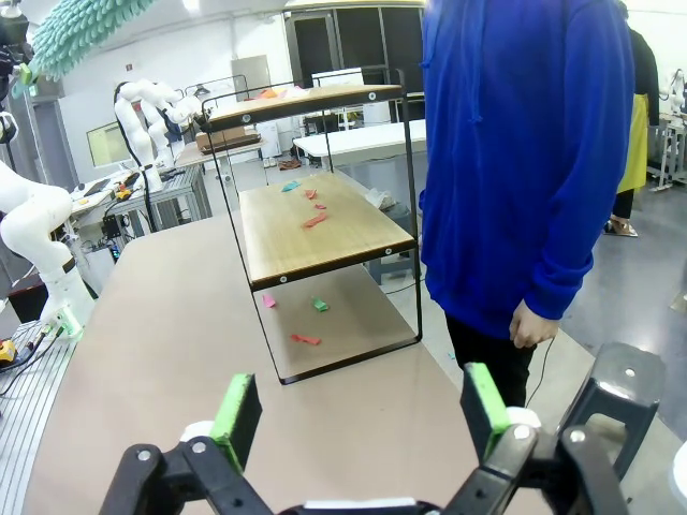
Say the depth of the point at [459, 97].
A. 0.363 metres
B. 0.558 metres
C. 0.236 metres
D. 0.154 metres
B
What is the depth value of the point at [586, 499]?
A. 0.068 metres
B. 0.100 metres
A
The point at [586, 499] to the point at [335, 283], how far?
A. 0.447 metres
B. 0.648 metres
B
